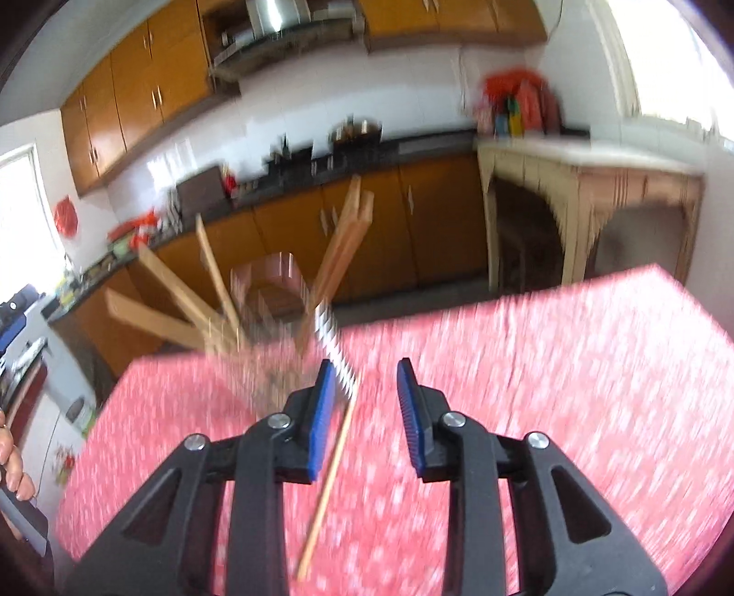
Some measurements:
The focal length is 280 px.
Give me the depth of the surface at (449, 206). The depth is 126.6 cm.
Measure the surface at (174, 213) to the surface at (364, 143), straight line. Close to 148.0 cm.
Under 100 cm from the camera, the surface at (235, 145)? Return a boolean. false
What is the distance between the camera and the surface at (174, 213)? It's roughly 168.3 cm from the lens.
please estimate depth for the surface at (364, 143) 131.1 cm from the camera.
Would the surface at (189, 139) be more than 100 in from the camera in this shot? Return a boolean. false
